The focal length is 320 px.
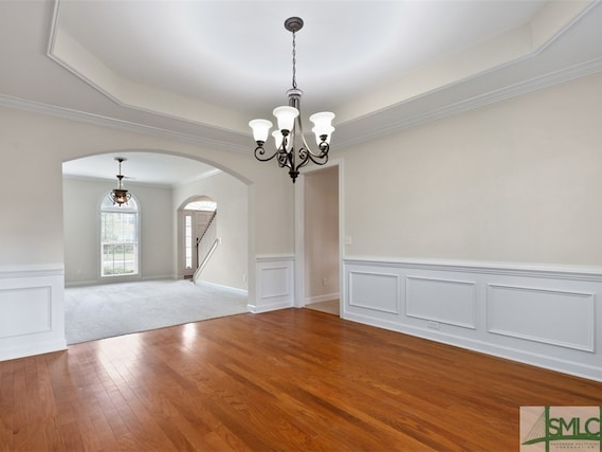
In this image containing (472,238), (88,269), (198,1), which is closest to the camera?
(198,1)

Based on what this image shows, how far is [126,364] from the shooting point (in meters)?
3.11

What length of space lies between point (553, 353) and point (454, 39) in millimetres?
3015

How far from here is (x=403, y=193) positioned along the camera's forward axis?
431cm

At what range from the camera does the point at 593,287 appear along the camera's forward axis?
114 inches

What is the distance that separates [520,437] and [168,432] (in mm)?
2172

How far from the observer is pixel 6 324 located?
3.24m

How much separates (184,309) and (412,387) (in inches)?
160

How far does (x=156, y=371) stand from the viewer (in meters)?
2.97

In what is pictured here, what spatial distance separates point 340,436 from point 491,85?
3383 millimetres

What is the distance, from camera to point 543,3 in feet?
8.29

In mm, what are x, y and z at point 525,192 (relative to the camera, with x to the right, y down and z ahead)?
(2219, -335, 3302)

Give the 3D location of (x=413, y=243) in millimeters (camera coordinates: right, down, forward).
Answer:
(1422, 230, 4190)

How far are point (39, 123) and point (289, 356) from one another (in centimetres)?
373

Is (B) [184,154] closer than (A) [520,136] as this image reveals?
No

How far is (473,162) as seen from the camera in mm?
3684

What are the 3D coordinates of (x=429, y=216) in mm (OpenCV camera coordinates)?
(1563, -116, 4039)

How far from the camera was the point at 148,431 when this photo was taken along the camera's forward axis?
2044 millimetres

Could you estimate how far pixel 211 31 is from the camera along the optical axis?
273cm

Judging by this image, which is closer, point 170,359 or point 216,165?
point 170,359

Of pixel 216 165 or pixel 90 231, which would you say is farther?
pixel 90 231

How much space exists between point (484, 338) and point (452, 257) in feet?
2.95

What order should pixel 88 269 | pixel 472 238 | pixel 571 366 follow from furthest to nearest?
pixel 88 269
pixel 472 238
pixel 571 366
